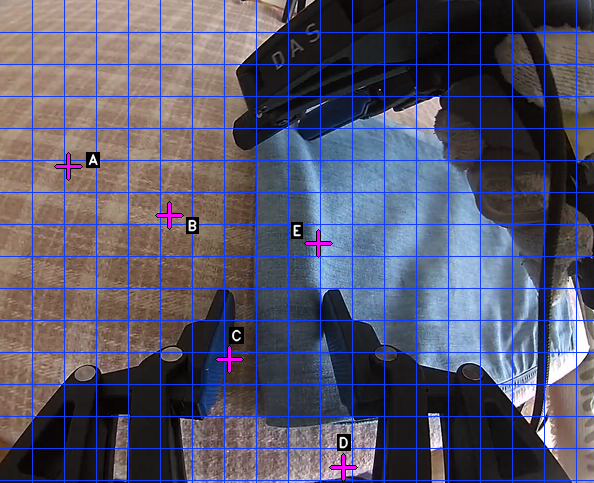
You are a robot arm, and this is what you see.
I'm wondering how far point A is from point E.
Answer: They're about 0.142 m apart.
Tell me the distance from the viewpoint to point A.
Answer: The depth is 0.120 m.
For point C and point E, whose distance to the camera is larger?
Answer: Point E, by depth.
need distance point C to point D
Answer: Estimated: 0.074 m.
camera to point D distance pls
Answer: Around 0.105 m.
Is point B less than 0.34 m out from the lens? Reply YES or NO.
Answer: YES.
